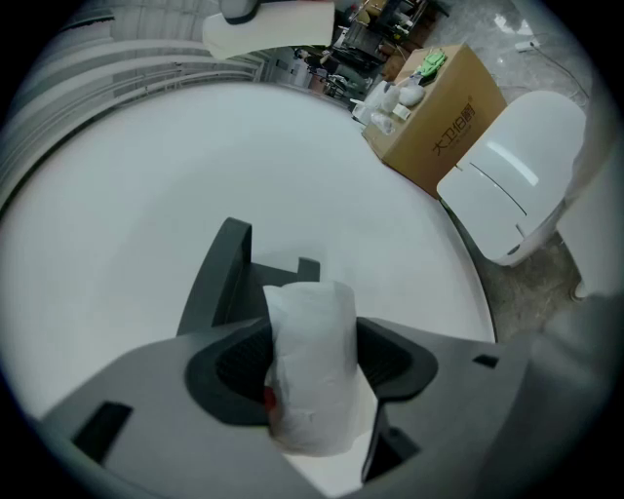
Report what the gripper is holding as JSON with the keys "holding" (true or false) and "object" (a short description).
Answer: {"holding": true, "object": "white, soft-looking wrapped item"}
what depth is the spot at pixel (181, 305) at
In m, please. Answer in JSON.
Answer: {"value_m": 0.124}
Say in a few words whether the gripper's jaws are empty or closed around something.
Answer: Closed around something
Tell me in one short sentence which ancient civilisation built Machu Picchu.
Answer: Machu Picchu was built by the Inca.
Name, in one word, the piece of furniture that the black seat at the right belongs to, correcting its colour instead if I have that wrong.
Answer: White
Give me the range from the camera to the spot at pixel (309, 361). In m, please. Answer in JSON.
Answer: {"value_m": 0.066}
